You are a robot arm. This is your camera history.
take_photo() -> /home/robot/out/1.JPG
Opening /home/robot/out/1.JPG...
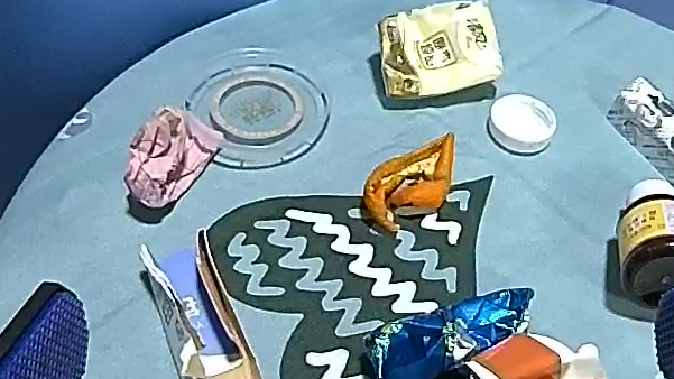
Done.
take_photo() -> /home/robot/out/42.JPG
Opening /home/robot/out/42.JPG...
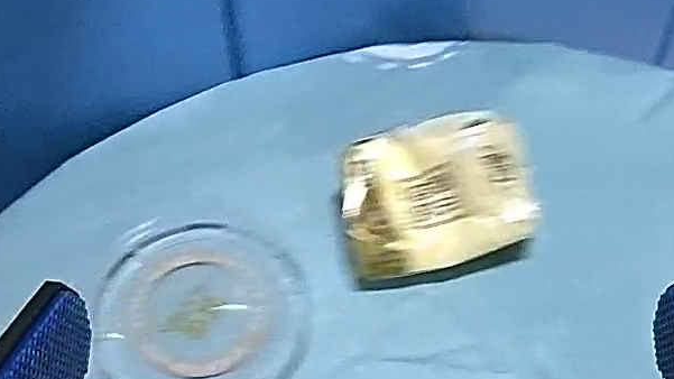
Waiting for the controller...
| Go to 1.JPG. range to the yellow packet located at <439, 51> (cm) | 42.2 |
